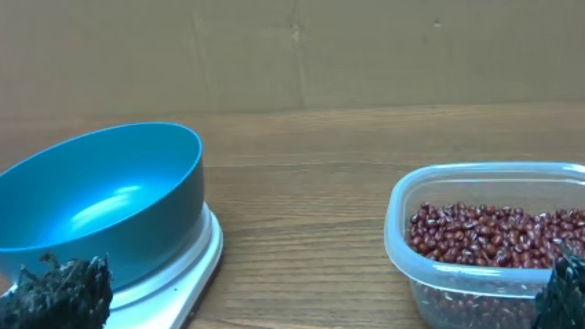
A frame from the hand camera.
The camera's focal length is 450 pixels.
Ignoring sideways offset, the scale at (156, 302) is ahead of the fingertips along the approach axis by sixteen centimetres.
Taken left-right from the claw, the scale at (156, 302) is located thirteen centimetres left.
The left/right displacement of the blue bowl at (101, 197) relative to the tool tip is twenty-one centimetres left.
From the hand camera's perspective, the scale at (156, 302) is offset from the gripper centerline by eighteen centimetres down.
Ignoring sideways offset, the blue bowl at (101, 197) is ahead of the fingertips along the approach axis by twenty-six centimetres.
